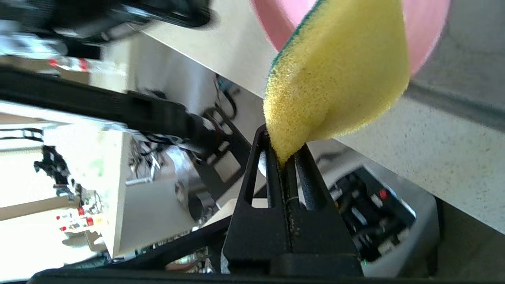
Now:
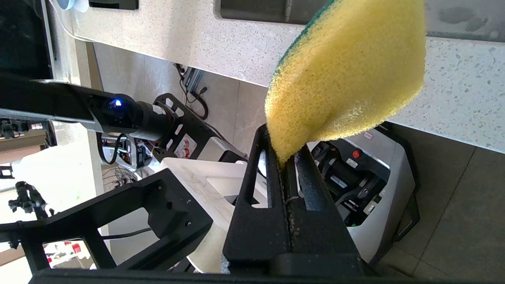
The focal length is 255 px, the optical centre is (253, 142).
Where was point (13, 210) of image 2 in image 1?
[36, 171]
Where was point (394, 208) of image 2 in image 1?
[412, 256]
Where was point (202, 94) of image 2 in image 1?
[234, 95]
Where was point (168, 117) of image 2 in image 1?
[217, 133]
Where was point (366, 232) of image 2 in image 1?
[377, 271]
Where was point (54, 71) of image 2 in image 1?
[103, 53]
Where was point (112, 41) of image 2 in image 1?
[170, 43]
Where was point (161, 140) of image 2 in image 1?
[205, 153]
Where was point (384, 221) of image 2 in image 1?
[398, 266]
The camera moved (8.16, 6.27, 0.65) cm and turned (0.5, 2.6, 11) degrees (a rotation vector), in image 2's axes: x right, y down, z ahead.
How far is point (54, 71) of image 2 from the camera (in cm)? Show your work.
Match in image 1: (103, 53)
Lens distortion: small
Corrected for the turn = (103, 53) rotated by (-0.5, -2.6, -11) degrees = (73, 85)
Disparity in x = 73 - 54 = 19 px
Pixels from centre = 73 - 253 = -180 px
Depth = (focal length * move right - pixels from centre * move ahead) / disparity = (255 * 8.16 - (-180) * 0.65) / 19 = (2080.8 - (-117)) / 19 = 2197.8 / 19 = 115.7 cm
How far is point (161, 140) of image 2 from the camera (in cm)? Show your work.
Match in image 1: (205, 153)
Lens distortion: small
Corrected for the turn = (205, 153) rotated by (-0.5, -2.6, -11) degrees = (196, 165)
Disparity in x = 196 - 161 = 35 px
Pixels from centre = 196 - 253 = -57 px
Depth = (focal length * move right - pixels from centre * move ahead) / disparity = (255 * 8.16 - (-57) * 0.65) / 35 = (2080.8 - (-37.05)) / 35 = 2117.85 / 35 = 60.5 cm
